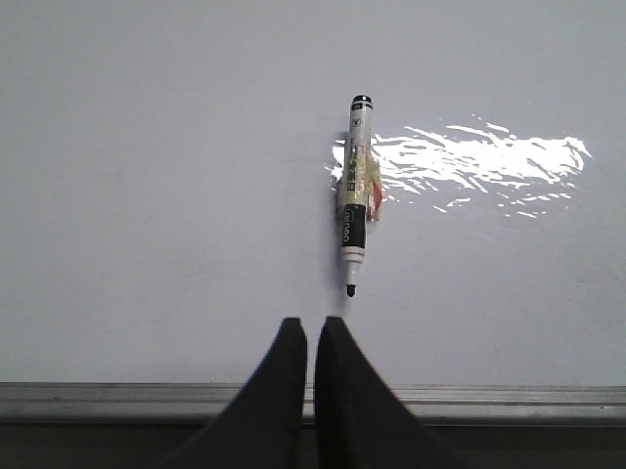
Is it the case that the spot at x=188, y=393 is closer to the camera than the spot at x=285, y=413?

no

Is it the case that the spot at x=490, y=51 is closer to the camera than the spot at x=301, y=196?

no

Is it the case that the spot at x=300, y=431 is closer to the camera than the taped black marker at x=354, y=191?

yes

